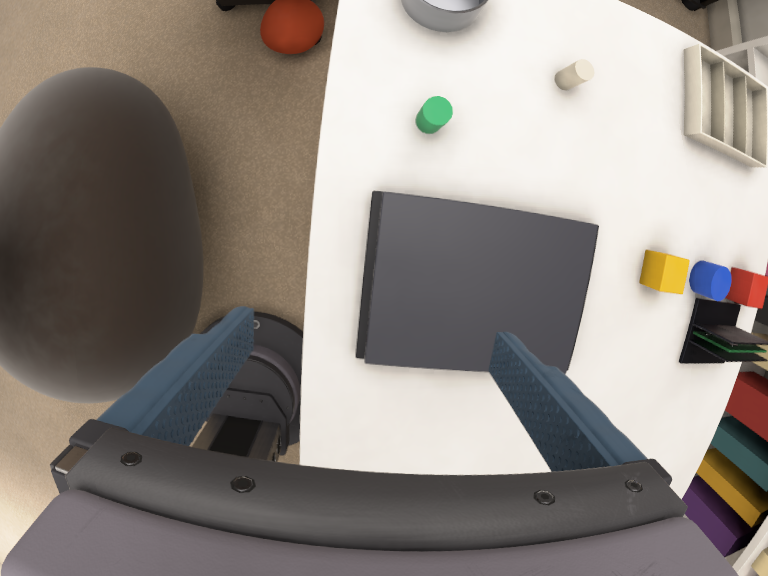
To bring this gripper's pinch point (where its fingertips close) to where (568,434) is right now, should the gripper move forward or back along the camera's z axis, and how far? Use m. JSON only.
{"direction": "back", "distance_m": 0.087}

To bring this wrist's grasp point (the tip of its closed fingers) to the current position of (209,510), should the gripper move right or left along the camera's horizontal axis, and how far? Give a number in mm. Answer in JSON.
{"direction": "left", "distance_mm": 25}

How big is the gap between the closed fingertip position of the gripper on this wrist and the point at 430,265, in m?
0.201

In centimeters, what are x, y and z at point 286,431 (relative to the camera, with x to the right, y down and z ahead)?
(-29.0, 42.6, 110.1)

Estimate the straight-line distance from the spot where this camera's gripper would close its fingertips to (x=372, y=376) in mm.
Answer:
252

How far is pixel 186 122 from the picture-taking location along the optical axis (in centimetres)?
101.9

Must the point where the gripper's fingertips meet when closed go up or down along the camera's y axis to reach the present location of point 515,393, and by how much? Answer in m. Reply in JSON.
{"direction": "down", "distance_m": 0.020}

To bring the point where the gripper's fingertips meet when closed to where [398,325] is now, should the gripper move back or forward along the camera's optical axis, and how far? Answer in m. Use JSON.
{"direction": "forward", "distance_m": 0.200}

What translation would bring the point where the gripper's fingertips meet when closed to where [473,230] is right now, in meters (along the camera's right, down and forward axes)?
(0.094, -0.086, 0.181)

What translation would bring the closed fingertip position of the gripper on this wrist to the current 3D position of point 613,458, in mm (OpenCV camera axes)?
(73, 22, -109)

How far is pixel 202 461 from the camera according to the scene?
2.65 inches

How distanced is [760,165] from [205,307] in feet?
4.523

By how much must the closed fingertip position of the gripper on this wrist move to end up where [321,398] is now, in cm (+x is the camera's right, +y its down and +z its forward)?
(-6.9, 10.2, 24.5)

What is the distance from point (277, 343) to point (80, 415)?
0.999 meters

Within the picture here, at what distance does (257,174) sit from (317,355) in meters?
0.803

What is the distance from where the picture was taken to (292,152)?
1.061 metres

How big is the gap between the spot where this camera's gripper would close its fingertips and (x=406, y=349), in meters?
0.212

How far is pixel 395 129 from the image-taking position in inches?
15.16

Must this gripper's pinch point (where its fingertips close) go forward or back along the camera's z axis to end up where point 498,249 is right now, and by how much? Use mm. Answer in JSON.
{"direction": "forward", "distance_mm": 186}

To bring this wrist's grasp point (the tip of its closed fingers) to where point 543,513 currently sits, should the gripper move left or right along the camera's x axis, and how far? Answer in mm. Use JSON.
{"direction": "right", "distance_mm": 35}
